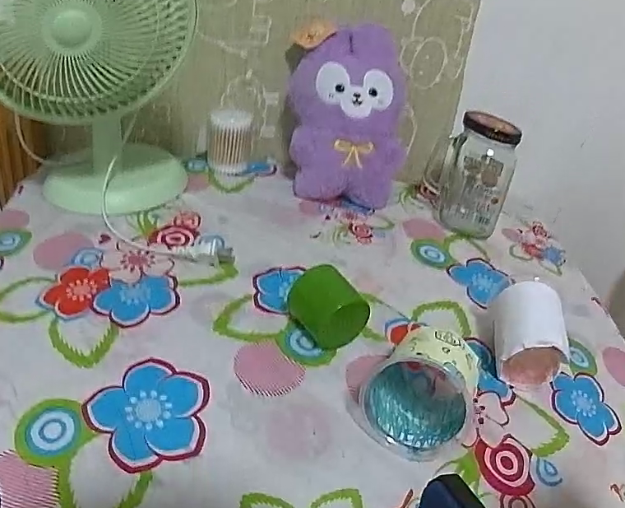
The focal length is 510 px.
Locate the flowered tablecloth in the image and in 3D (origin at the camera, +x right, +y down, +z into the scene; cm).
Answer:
(118, 327), at (-15.1, 5.6, 37.1)

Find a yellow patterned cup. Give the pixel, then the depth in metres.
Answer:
(418, 398), 0.364 metres

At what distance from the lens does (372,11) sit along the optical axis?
588mm

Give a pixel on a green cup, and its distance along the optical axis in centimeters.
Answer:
(327, 306), 37.2 centimeters

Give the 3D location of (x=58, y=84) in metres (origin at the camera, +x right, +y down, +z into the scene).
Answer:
(-0.216, -0.159, 0.393)

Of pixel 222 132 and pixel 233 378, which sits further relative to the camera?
pixel 222 132

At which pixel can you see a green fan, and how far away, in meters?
(82,54), 0.378 meters

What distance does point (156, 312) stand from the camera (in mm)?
394

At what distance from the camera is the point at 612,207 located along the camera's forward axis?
2.516 ft

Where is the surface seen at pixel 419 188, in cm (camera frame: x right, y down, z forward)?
(15.2, -9.2, 69.8)

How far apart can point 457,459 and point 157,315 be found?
0.255 meters

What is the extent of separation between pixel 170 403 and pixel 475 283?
34.1 centimetres

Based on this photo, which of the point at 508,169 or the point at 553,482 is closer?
the point at 553,482

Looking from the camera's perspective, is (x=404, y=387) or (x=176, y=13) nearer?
(x=404, y=387)

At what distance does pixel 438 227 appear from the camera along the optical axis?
1.994ft

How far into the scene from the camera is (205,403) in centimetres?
32.5

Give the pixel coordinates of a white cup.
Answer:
[530, 331]

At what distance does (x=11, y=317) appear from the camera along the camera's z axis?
0.355m

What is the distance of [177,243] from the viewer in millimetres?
483

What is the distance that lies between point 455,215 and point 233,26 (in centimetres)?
35.0

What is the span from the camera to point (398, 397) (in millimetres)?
355

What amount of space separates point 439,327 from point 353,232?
0.158 m
